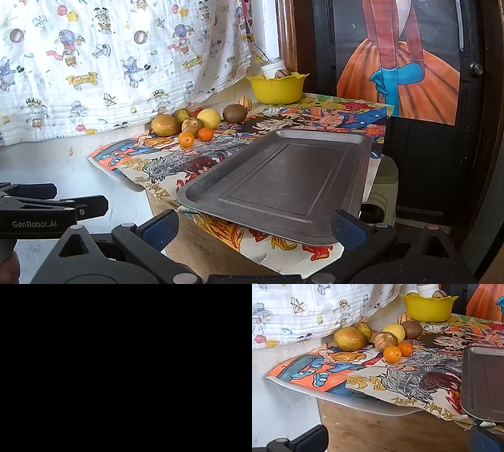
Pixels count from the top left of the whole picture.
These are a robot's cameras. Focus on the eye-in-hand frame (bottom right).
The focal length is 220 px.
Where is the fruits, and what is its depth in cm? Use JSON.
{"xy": [378, 340], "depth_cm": 44.8}
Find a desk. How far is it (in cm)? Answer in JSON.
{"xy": [384, 443], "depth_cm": 45.6}
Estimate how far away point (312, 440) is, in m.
0.11
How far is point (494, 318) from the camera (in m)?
1.04
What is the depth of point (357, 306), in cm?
52.1
